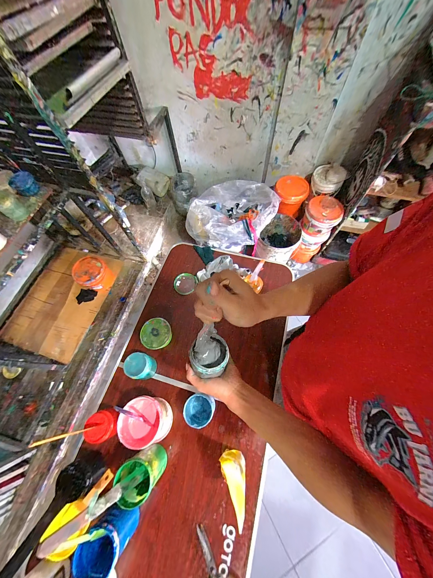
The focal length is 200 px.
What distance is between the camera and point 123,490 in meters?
0.508

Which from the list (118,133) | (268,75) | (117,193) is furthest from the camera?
(117,193)

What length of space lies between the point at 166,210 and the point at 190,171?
38.5 cm

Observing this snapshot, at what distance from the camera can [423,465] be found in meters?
0.165

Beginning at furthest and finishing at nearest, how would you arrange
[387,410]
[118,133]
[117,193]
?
[117,193] → [118,133] → [387,410]

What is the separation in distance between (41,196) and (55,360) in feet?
3.323

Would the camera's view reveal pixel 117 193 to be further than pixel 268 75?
Yes

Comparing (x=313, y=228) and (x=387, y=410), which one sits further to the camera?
(x=313, y=228)

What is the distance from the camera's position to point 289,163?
134.2cm

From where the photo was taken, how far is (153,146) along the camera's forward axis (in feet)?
5.145

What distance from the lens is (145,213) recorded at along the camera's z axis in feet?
5.749

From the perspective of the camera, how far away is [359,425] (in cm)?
23.4

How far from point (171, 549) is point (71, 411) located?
0.992 metres

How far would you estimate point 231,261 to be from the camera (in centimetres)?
89.2

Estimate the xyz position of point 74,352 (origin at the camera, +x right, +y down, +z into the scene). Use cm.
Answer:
(-97.0, 43.2, 136.1)

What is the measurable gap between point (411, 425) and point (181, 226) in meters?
1.896

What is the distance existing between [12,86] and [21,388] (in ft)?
5.064

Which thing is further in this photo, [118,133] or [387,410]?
[118,133]

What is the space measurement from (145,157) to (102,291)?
3.816 ft

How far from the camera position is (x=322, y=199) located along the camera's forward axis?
4.147 ft

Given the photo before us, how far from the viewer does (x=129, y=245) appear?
1639 millimetres

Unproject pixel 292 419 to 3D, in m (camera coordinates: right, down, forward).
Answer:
(0.145, 0.248, 0.380)

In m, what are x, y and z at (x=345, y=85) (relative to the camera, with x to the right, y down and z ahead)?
(0.611, -0.964, 0.948)
